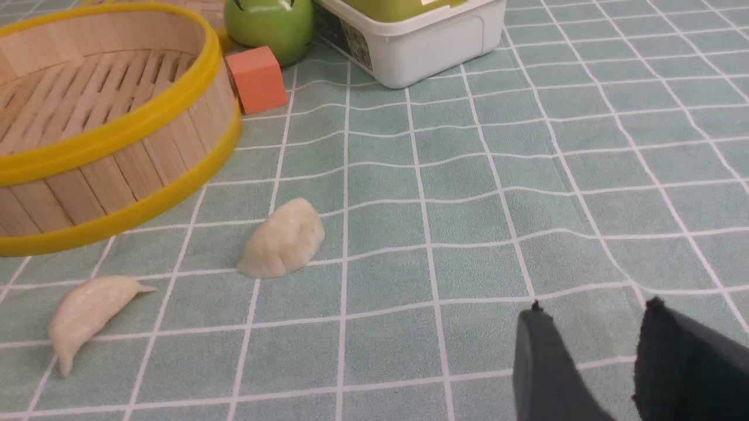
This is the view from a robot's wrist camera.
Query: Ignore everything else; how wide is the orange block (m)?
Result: ~0.036 meters
